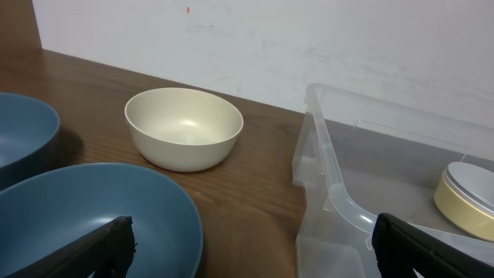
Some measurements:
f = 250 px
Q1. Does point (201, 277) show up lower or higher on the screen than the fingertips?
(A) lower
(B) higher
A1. (A)

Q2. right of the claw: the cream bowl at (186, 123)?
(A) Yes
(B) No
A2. (B)

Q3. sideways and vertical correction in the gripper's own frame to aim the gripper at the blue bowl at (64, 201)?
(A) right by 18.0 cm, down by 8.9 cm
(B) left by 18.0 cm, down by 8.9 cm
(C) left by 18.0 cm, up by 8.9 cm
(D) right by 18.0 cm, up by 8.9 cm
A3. (B)

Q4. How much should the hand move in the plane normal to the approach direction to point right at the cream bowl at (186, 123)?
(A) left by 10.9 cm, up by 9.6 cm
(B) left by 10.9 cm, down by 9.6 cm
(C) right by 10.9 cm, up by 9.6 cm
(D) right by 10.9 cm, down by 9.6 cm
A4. (B)

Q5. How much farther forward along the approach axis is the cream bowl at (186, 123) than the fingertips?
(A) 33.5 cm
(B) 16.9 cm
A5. (A)

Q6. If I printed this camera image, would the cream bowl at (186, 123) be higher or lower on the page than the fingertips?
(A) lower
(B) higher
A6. (B)

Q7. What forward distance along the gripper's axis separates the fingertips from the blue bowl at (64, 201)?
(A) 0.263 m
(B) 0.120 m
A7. (B)

